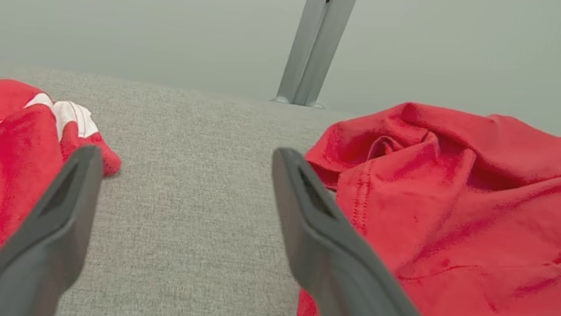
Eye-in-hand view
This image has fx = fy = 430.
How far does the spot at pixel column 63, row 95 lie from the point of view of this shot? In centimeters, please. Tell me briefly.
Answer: It's about 34.3 cm away.
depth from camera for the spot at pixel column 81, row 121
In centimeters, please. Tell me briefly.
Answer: The depth is 29.4 cm.
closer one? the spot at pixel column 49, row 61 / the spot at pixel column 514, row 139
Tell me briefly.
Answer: The spot at pixel column 514, row 139 is nearer.
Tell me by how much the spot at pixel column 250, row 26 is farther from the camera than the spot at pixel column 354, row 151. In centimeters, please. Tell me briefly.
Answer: That's about 36.5 cm.
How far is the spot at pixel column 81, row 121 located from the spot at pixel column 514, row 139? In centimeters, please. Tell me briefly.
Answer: My estimate is 33.3 cm.
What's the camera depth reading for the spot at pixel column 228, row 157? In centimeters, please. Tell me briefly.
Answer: Roughly 32.9 cm from the viewpoint.
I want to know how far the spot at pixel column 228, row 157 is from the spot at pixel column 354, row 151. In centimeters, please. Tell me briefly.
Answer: About 9.0 cm.
